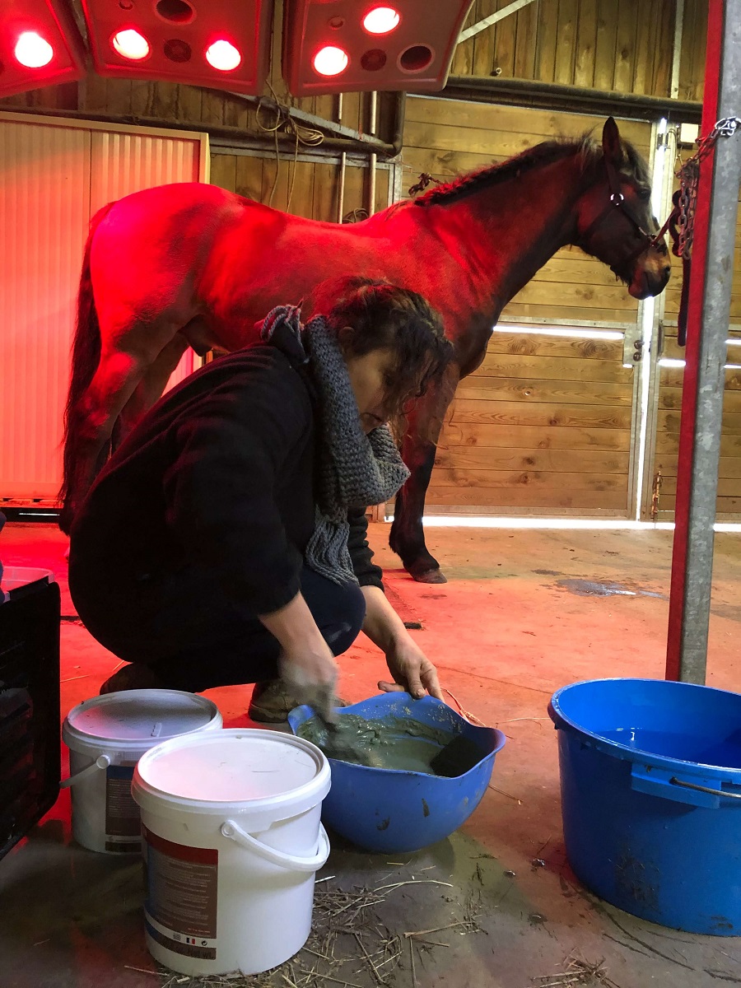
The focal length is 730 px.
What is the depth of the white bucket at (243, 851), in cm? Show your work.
Edges: (231, 729), (231, 974)
Actual size ≈ 27.0 cm
Size in the image = 974 - 729 = 245 px
Depth = focal length * actual size / size in the image = 730 * 27.0 / 245 = 80.4 cm
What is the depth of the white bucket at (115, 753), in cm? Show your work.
Edges: (137, 689), (137, 853)
Actual size ≈ 23.2 cm
Size in the image = 853 - 689 = 164 px
Depth = focal length * actual size / size in the image = 730 * 23.2 / 164 = 103.3 cm
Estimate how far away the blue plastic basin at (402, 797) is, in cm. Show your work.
Edges: (329, 764), (494, 764)
Actual size ≈ 22.3 cm
Size in the image = 494 - 329 = 165 px
Depth = focal length * actual size / size in the image = 730 * 22.3 / 165 = 98.7 cm
